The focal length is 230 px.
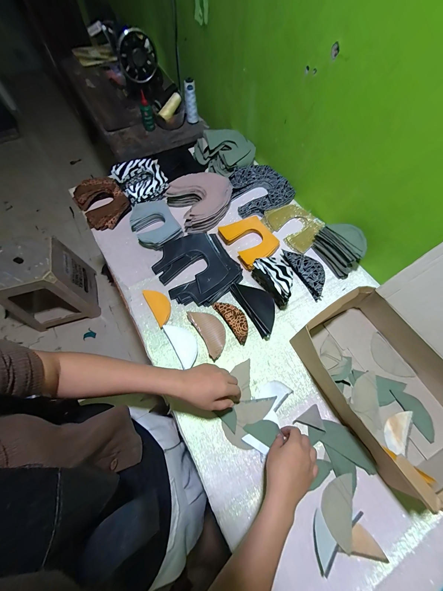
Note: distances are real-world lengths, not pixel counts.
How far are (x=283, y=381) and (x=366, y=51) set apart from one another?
0.662 meters

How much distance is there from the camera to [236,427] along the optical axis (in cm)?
46.1

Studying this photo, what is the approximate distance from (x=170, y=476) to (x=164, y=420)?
116 millimetres

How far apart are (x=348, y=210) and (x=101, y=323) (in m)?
1.298

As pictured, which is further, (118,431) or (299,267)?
(299,267)

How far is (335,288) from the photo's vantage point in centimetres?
59.7

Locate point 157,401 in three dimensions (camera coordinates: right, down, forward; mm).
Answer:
(-145, 239, 515)

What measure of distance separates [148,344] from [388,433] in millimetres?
534

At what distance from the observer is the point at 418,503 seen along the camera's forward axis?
0.402m

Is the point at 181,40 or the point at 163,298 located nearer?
the point at 163,298

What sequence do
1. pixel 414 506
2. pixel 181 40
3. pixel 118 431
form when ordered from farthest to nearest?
pixel 181 40 > pixel 414 506 > pixel 118 431

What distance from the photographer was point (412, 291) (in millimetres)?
443

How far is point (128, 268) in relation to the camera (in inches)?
24.50

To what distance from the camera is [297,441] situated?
1.277 feet

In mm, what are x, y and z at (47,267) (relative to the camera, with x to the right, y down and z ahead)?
(-757, -121, 995)

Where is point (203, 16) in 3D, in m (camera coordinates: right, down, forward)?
(-0.055, -0.864, 0.706)

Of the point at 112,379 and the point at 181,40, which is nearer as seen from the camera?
the point at 112,379

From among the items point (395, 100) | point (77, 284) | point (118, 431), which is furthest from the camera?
point (77, 284)

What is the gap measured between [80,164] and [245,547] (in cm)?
232.4

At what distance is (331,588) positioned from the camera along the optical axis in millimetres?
356

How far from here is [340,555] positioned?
0.378m

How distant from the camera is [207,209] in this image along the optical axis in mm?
666

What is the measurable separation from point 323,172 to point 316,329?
44.2cm
